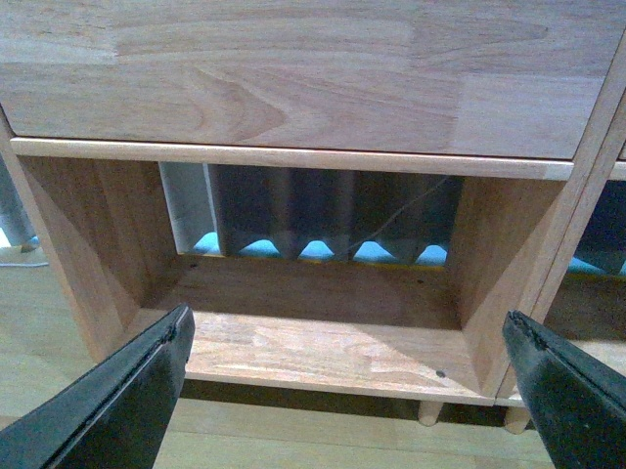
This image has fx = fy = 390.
Input: Of point x=447, y=396 and point x=509, y=277, which has the smaller depth?
Output: That's point x=509, y=277.
Input: point x=188, y=72 or point x=116, y=396 nearer to camera
Output: Point x=116, y=396 is closer.
Input: How far off is point x=128, y=334 from whoever took this picture?
Output: Somewhere near 63.8 cm.
Input: How far does point x=187, y=49 lie from the point of view of this shot?
Output: Point x=187, y=49 sits about 33.8 cm away.
